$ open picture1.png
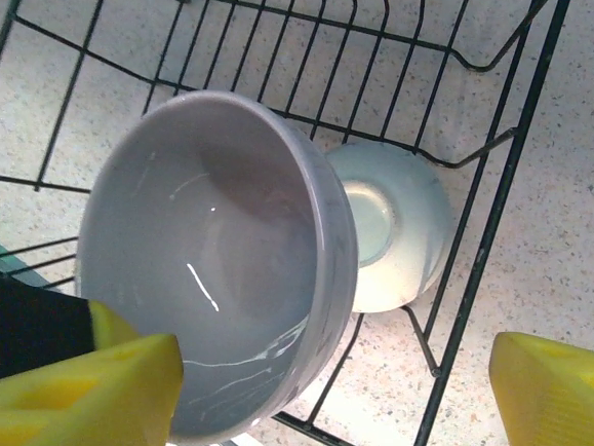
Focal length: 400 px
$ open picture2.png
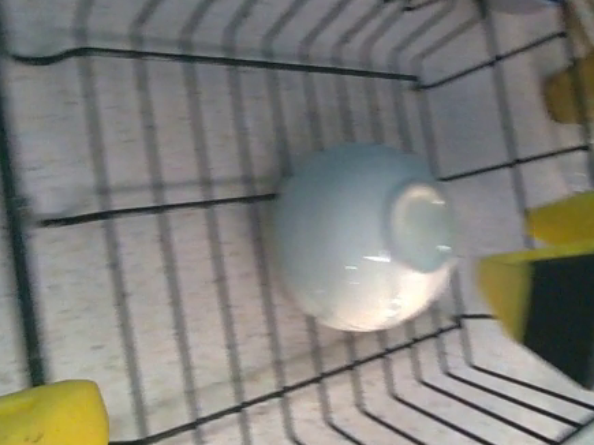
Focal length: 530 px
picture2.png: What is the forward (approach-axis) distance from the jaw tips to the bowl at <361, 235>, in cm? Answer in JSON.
{"estimate_cm": 16.9}

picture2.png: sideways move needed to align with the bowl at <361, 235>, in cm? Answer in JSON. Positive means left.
{"left_cm": 0.4}

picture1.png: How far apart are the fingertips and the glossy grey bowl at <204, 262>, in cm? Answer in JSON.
{"estimate_cm": 10.7}

